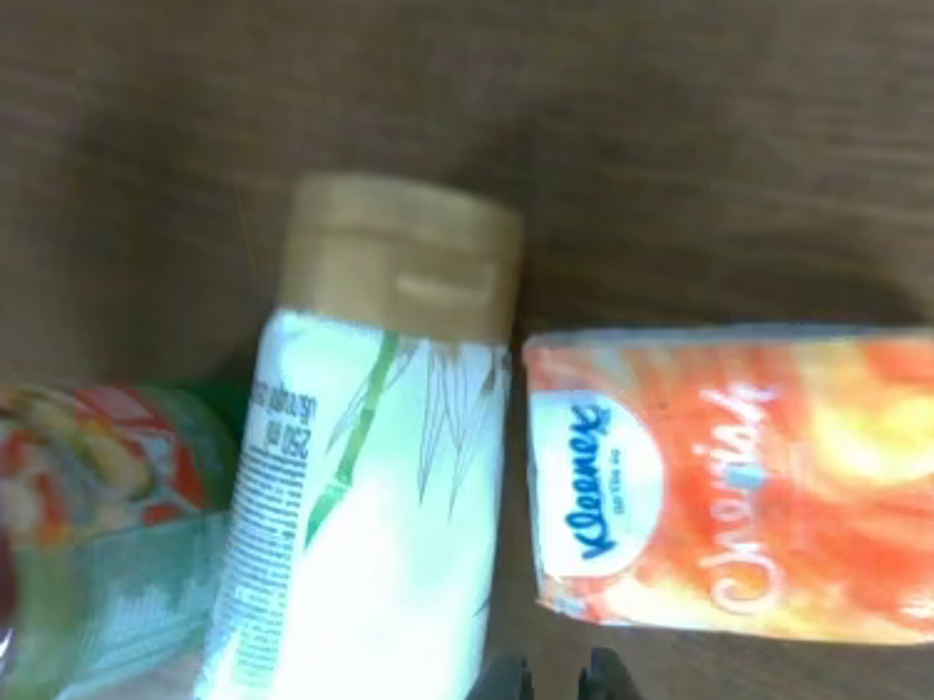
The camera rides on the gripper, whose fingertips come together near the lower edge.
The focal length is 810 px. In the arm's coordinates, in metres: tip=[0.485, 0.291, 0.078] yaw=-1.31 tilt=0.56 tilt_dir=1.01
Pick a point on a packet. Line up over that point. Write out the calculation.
Packet: pixel (746, 490)
Spot straight below the gripper: (659, 588)
Offset right in the picture: about 0.015 m
Offset up in the picture: about 0.018 m
Picture right, in the arm's axes = (cos(yaw), sin(yaw)) = (cos(-1.31), sin(-1.31)) = (0.258, -0.966)
Picture up, in the arm's axes = (-sin(yaw), cos(yaw)) = (0.966, 0.258)
Move = offset right * picture right + offset up * picture up = 0.015 * (0.258, -0.966) + 0.018 * (0.966, 0.258) = (0.021, -0.010) m
New position = tip + move = (0.485, 0.291) + (0.021, -0.010) = (0.506, 0.281) m
Length of the move = sqrt(0.021^2 + (-0.010)^2) = 0.023 m
Lined up before moving (within 0.02 m)? 0.023 >= 0.02, so no
